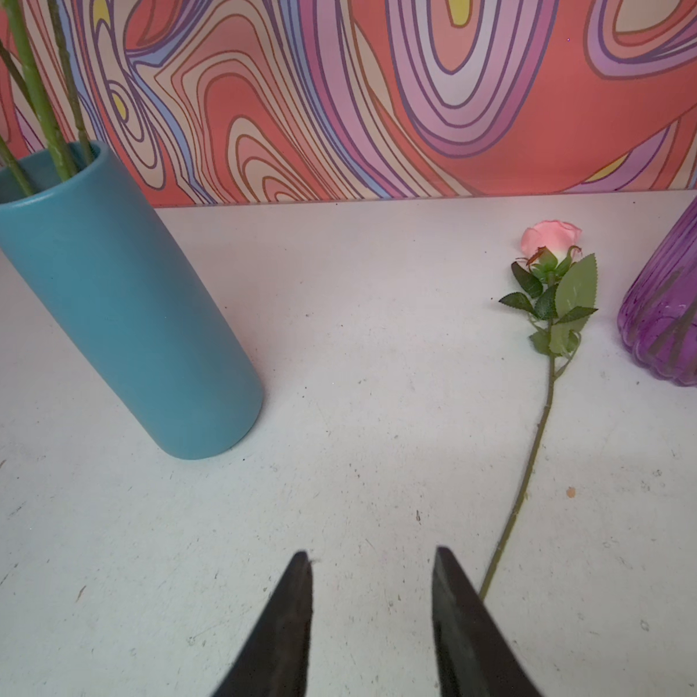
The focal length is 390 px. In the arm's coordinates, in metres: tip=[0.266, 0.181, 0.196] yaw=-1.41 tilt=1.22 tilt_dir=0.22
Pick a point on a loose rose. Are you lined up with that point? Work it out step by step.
Loose rose: at (550, 241)
Where the gripper would land, going straight down: (405, 665)
Error right in the image ~ 0.172 m
Error up in the image ~ 0.309 m
Image right, in the arm's axes = (cos(yaw), sin(yaw)) = (cos(-1.41), sin(-1.41)) = (0.160, -0.987)
Image up, in the arm's axes = (-sin(yaw), cos(yaw)) = (0.987, 0.160)
Move = error right * image right + error up * image up = 0.172 * (0.160, -0.987) + 0.309 * (0.987, 0.160) = (0.333, -0.120) m
Goal = tip + move = (0.266, 0.181) + (0.333, -0.120) = (0.599, 0.061) m
Length of the move = sqrt(0.333**2 + (-0.120)**2) = 0.354 m
Lined up (within 0.02 m)? 0.354 >= 0.02, so no
